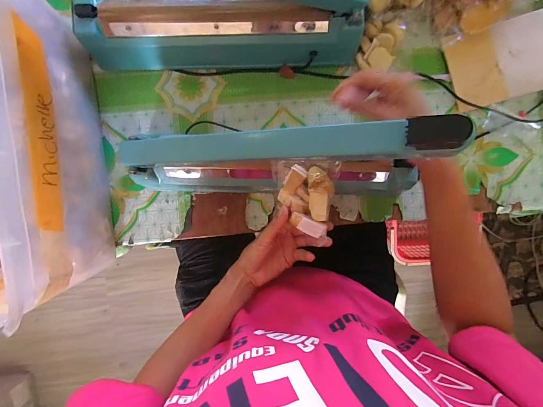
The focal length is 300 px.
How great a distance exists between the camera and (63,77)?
39.3cm

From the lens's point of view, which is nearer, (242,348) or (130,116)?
(242,348)

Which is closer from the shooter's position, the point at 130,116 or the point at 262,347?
the point at 262,347

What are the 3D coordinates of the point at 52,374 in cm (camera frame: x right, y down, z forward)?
(-83.8, 65.6, 115.6)

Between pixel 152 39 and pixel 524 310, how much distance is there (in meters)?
1.44

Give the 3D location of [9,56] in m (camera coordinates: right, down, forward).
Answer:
(-0.252, -0.142, 0.291)

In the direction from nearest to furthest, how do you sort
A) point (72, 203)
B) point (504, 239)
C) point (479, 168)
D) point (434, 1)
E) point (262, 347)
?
point (262, 347) < point (72, 203) < point (434, 1) < point (479, 168) < point (504, 239)

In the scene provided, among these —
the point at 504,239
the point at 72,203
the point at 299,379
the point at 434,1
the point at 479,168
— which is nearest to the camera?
the point at 299,379

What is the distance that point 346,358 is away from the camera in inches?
10.31

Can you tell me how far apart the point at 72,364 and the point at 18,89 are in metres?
1.24

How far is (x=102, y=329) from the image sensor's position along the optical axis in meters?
1.16

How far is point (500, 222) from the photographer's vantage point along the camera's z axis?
3.563 ft

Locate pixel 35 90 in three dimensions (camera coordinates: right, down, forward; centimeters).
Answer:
(-25.7, -12.3, 32.8)

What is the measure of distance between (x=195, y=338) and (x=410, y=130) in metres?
0.36

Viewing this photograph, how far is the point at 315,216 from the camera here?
0.38m

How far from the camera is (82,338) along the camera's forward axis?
3.846 feet

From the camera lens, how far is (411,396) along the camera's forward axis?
0.23 m

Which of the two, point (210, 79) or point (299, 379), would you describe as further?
point (210, 79)

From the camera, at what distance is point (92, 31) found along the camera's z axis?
402 mm

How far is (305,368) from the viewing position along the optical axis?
255 mm

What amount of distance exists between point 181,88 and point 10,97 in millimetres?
241

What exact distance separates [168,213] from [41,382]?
1183 mm

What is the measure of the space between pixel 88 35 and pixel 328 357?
0.49 meters
